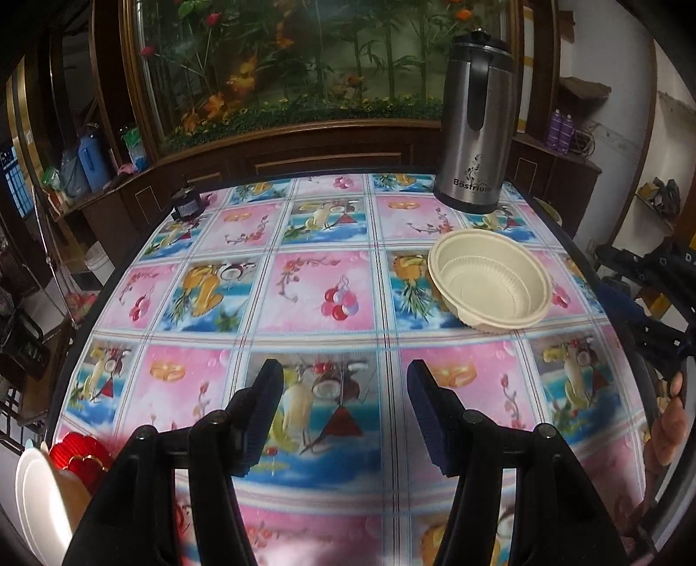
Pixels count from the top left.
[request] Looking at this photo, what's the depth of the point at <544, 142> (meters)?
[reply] Around 0.900 m.
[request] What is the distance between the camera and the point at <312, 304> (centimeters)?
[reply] Depth: 28.6 cm.
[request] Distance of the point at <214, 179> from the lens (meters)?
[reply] About 1.107 m.
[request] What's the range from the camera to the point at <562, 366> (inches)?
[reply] Around 8.1 in.
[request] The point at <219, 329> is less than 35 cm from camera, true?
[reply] yep
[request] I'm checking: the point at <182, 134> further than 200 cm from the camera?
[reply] nope
